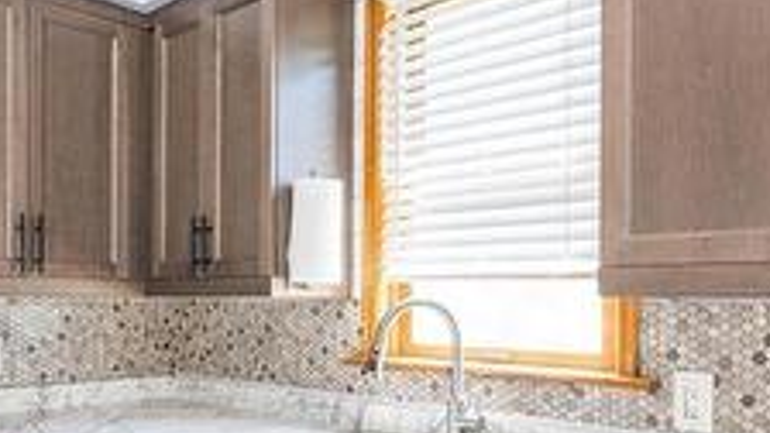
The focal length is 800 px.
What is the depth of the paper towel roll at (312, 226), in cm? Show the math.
Opposite edges: (316, 175), (315, 289)
Actual size: about 31.5 cm
Size in pixels = sqrt((316 - 315)^2 + (289 - 175)^2) = 114 px
Depth = focal length * actual size / size in pixels = 800 * 31.5 / 114 = 221.1 cm
